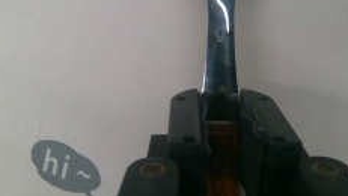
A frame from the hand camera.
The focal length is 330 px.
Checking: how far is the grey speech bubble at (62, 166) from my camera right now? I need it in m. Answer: Maybe 0.135 meters.
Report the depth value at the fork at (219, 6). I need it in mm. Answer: Estimated at 92 millimeters.
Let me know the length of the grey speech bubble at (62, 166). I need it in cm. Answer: 3.3 centimeters.
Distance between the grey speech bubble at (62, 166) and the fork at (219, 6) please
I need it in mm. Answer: I'd say 92 millimeters.
